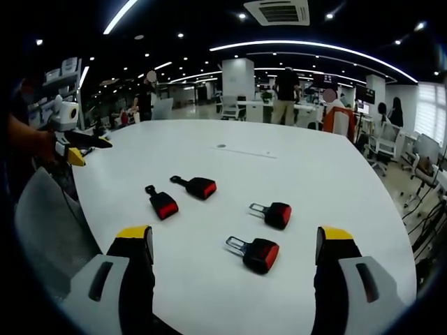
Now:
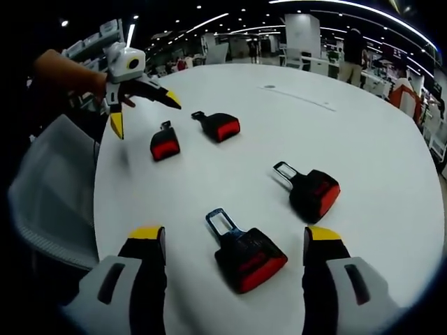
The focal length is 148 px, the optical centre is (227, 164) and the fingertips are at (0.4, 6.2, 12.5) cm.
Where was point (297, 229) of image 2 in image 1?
[276, 234]
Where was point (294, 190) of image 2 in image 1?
[266, 216]
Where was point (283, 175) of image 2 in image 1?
[256, 210]
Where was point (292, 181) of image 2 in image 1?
[263, 212]
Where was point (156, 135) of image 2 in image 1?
[154, 199]
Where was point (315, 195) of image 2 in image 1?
[279, 213]
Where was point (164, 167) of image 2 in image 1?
[171, 223]
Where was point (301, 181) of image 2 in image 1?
[268, 210]
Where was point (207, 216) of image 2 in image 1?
[227, 242]
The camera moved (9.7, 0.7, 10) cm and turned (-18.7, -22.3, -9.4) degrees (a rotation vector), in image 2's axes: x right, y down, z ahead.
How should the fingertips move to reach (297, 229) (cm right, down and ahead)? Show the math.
Same point in image 1: (276, 234)
Lens distortion: too large to triangulate
Depth by eye ≈ 13.6 cm
Right of the camera ≈ 7.6 cm
Down from the camera ≈ 7.0 cm
From the fingertips = (right, down, depth) - fingertips = (7.6, 7.0, 13.6) - (0.4, 6.2, 12.5) = (7.2, 0.8, 1.1) cm
Between the fingers? no
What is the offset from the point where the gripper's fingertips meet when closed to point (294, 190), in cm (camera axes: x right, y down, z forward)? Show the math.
Same point in image 1: (266, 216)
Lens distortion: too large to triangulate
Depth by eye ≈ 15.4 cm
Right of the camera ≈ 7.5 cm
Down from the camera ≈ 2.9 cm
From the fingertips = (right, down, depth) - fingertips = (7.5, 2.9, 15.4) - (0.4, 6.2, 12.5) = (7.1, -3.3, 2.9) cm
Between the fingers? no
